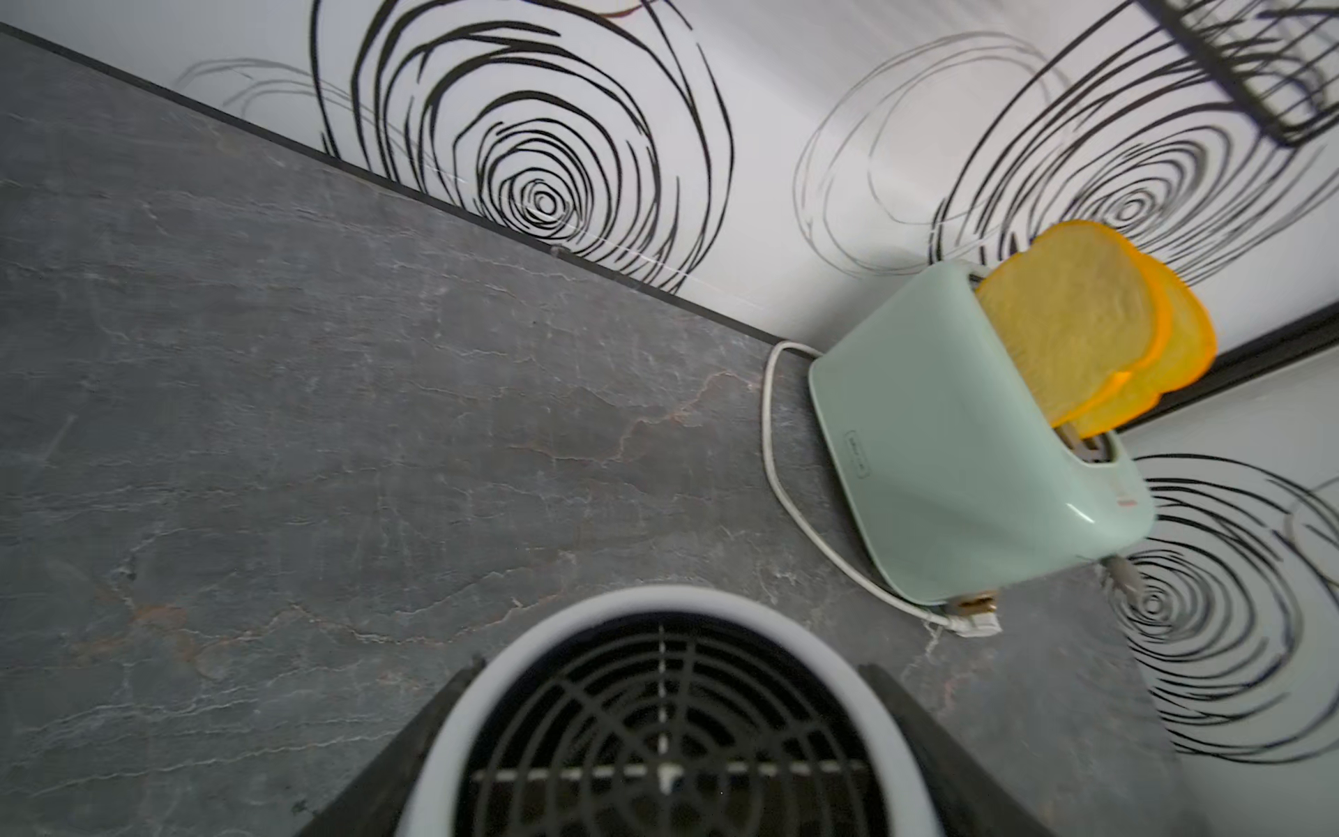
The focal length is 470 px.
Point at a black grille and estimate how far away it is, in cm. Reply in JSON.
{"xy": [667, 727], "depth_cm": 7.2}
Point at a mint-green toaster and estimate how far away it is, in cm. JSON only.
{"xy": [983, 507], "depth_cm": 31.7}
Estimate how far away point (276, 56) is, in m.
0.315
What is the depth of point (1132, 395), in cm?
30.1
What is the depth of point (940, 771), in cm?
6.1
